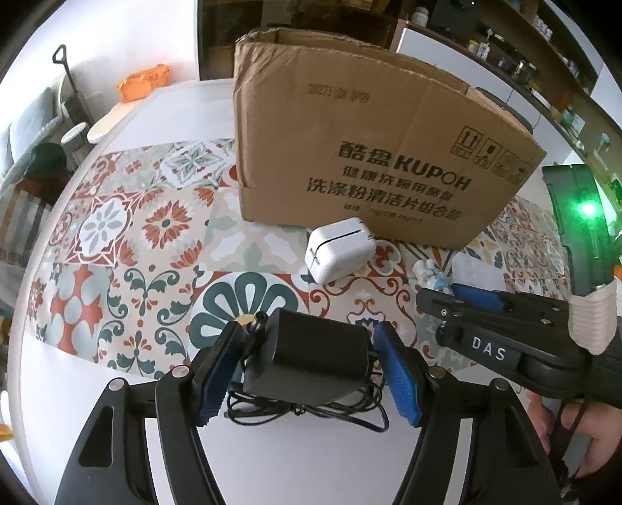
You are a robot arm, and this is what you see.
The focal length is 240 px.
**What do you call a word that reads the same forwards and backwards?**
A palindrome

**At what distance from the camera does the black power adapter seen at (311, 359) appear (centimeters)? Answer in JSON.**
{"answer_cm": 8.8}

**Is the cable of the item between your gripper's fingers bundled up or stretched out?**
Bundled up

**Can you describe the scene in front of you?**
A white table with a colourful tile-patterned covering holds a brown cardboard box, a white plug and a black adapter with its cable. The adapter sits between the blue-padded fingers of a gripper, and another black device with a green light is on the right. Shelves and part of a seating area are visible in the background.

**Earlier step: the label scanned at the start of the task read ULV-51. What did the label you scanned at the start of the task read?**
The label read ULV-51.

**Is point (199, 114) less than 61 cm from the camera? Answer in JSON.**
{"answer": true}

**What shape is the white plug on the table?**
It is a small block with rounded corners and edges.

